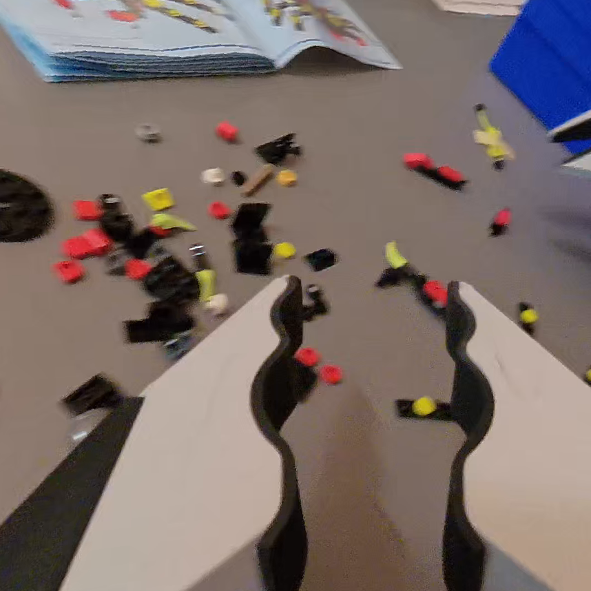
[request] Please tell me the depth of the spot at x=74, y=570 as seen from the camera. Measure in centimeters. Reply in plain English.
[reply] I'd say 6.9cm.
[request] Please tell me the depth of the spot at x=315, y=164 as seen from the camera. Measure in centimeters. Reply in plain English.
[reply] I'd say 31.9cm.
[request] Please tell me the depth of the spot at x=583, y=103 as seen from the camera. Measure in centimeters. Reply in plain English.
[reply] I'd say 45.6cm.
[request] Please tell me the depth of the spot at x=455, y=212 as seen from the camera. Measure in centimeters. Reply in plain English.
[reply] I'd say 35.1cm.
[request] Please tell me the depth of the spot at x=140, y=65 as seen from the camera. Measure in centimeters. Reply in plain English.
[reply] I'd say 29.7cm.
